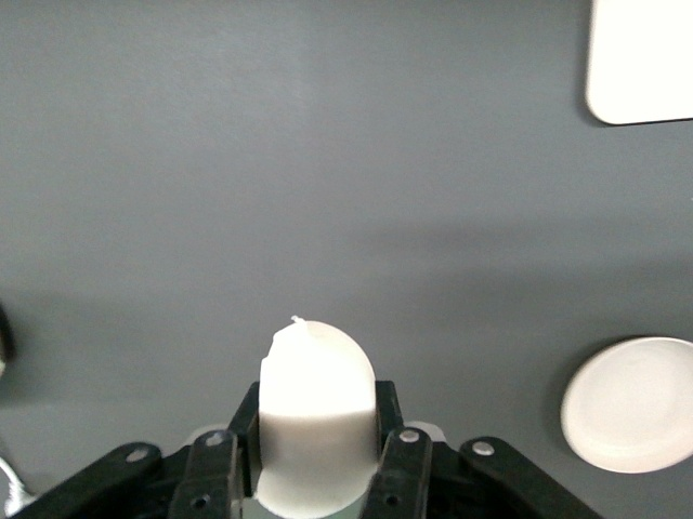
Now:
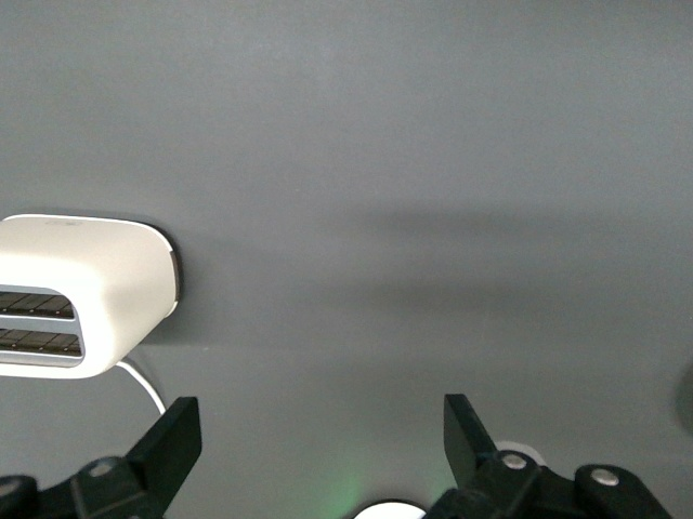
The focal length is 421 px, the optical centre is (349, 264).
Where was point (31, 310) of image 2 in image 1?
out of view
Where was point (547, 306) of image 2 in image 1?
[387, 331]
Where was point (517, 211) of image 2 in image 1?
[332, 237]
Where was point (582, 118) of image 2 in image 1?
[375, 138]
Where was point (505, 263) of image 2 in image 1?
[333, 290]
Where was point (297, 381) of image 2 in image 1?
[150, 431]
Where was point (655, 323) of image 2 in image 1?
[502, 338]
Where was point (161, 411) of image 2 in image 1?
[12, 479]
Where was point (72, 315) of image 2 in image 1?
out of view
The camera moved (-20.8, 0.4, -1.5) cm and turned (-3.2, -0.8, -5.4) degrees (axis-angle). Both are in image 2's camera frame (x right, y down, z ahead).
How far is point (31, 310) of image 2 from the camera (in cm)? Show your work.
In image 1: out of view, so can't triangulate
Depth ≈ 41.2 cm
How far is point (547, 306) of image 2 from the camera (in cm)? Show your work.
In image 1: (387, 331)
Lens distortion: small
Without the rotation = (387, 331) rotated by (3.2, 0.8, 5.4) degrees = (387, 311)
Parallax in x = 387 − 547 = -160 px
Pixels from centre = 387 − 349 = 38 px
Depth = (focal length × move right − pixels from centre × move ahead) / parallax = (421 × (-20.8) − 38 × (-1.5)) / (-160) = (-8756.8 − (-57)) / (-160) = -8699.8 / (-160) = 54.4 cm
